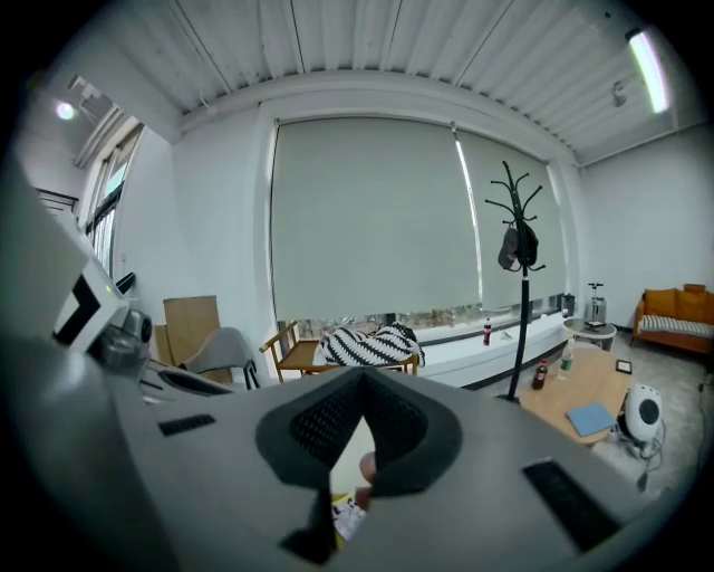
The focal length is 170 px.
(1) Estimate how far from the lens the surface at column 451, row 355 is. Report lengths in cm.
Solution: 120.7 centimetres
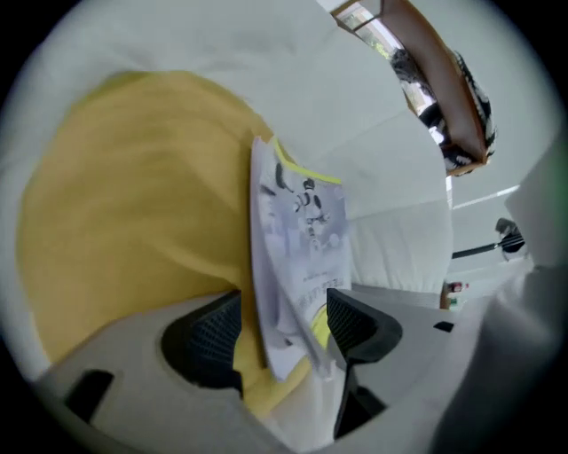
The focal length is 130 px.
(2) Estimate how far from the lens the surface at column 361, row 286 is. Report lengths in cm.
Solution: 24.0 centimetres
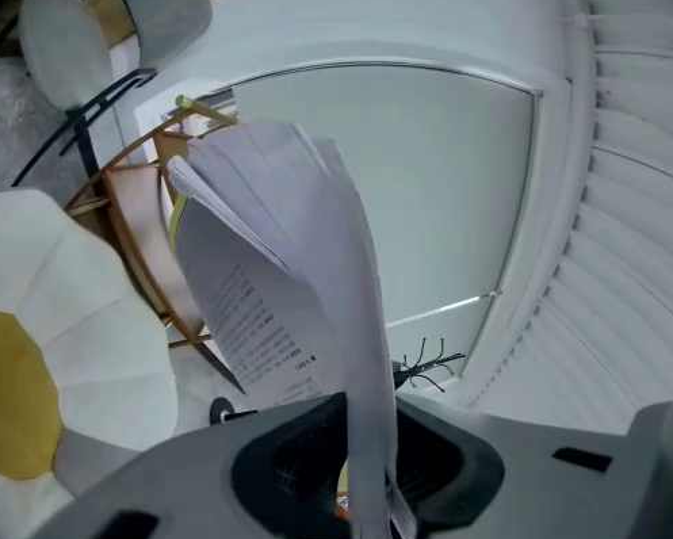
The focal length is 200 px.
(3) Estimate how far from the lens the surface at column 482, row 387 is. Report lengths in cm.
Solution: 244.1 centimetres
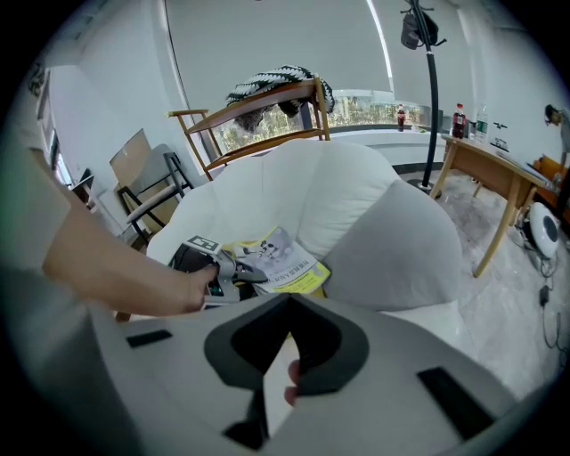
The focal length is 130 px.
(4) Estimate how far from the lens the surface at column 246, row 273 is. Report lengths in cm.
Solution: 27.1 centimetres
